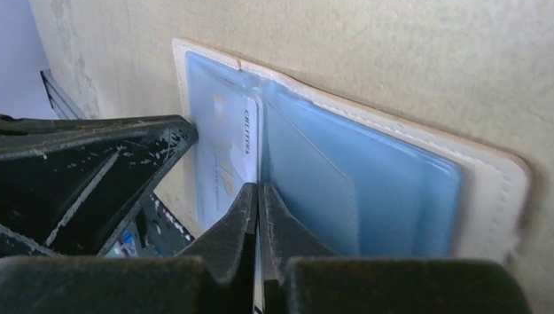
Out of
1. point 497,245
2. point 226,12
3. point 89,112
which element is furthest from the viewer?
point 89,112

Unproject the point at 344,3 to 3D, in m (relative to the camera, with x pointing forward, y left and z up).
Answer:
(0.101, -0.018, 0.040)

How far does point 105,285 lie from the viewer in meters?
0.032

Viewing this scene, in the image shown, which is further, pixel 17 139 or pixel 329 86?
pixel 17 139

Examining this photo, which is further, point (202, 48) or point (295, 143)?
point (202, 48)

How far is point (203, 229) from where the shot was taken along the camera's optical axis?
9.37 inches

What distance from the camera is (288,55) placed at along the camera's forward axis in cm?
12.5

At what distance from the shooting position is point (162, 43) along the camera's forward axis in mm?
200

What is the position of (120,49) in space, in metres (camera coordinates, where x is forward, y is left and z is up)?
(0.259, 0.108, 0.074)

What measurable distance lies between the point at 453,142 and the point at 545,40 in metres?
0.028

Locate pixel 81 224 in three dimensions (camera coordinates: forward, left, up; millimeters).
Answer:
(172, 89, -31)

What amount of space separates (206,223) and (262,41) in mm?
131

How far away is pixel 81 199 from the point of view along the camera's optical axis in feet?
0.546

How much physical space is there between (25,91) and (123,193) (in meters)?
0.521

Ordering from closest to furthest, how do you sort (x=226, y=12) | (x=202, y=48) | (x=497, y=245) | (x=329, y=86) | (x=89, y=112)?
1. (x=497, y=245)
2. (x=329, y=86)
3. (x=226, y=12)
4. (x=202, y=48)
5. (x=89, y=112)

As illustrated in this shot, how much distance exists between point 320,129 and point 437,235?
0.045 metres

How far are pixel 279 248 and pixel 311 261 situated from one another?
50mm

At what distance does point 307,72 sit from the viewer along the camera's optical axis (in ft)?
0.396

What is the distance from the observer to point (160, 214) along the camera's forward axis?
30.9 cm

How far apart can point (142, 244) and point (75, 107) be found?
0.220 meters

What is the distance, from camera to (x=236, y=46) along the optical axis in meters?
0.147

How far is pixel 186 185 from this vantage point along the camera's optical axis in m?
0.243

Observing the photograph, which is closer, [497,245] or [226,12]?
[497,245]
